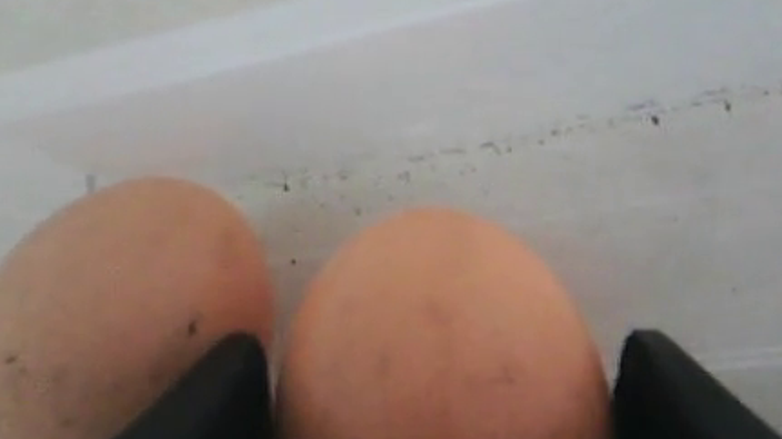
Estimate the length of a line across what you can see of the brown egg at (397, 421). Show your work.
Real size: about 3.9 cm
Edge pixels: (278, 421), (608, 421)
Size in pixels = 608 - 278 = 330 px
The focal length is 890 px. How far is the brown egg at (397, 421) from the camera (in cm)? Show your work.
Depth = focal length * real size / size in pixels = 890 * 3.9 / 330 = 10.5 cm
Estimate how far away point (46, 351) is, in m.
0.111
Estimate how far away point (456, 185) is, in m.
0.147
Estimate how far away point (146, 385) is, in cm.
11.1
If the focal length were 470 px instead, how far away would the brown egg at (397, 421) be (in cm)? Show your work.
Depth = focal length * real size / size in pixels = 470 * 3.9 / 330 = 5.6 cm
